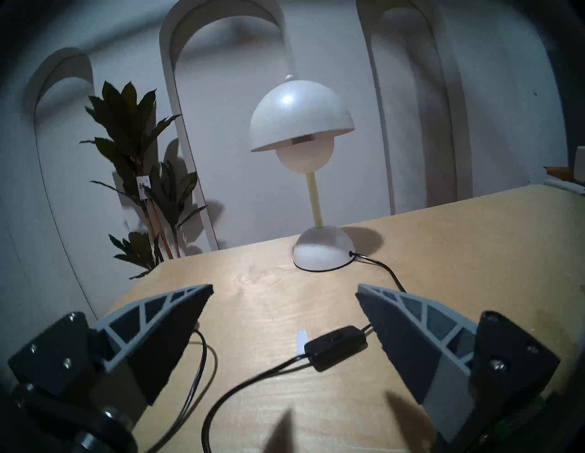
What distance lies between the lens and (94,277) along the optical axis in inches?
63.89

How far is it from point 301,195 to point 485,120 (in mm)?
1706

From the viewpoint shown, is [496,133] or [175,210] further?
[496,133]

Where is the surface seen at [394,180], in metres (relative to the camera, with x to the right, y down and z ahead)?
(0.865, -0.364, 1.765)

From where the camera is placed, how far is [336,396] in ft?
0.558

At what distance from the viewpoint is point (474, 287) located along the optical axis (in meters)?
0.250

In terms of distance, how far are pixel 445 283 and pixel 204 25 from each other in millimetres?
1982

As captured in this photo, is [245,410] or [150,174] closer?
[245,410]

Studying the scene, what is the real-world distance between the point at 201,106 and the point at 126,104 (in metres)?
0.576

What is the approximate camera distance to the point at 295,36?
1.255 metres

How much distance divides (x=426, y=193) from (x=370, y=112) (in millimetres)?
898

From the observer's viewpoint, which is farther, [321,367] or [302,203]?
[302,203]

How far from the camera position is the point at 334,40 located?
1.286m

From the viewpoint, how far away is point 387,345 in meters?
0.085

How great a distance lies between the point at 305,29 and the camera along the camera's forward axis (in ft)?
4.100

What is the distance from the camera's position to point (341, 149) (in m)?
1.472

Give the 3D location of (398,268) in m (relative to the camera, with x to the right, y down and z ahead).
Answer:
(0.171, 0.067, 0.335)

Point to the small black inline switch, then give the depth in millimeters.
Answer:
[336, 347], 201 millimeters
